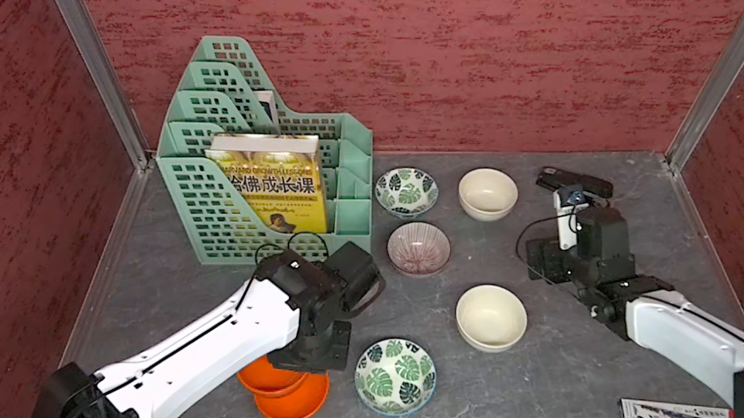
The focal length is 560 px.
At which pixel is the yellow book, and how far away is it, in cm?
(280, 177), 89.4 cm
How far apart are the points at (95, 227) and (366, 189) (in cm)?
53.2
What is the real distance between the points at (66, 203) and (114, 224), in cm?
18.7
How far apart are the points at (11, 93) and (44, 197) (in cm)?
17.6
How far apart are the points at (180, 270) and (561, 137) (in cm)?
83.8
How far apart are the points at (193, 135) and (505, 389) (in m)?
0.65
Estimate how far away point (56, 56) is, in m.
0.96
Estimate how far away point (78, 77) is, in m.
1.03
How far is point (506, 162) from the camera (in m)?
1.23
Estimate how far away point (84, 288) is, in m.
1.06
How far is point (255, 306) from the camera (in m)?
0.54
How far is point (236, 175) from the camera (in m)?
0.89
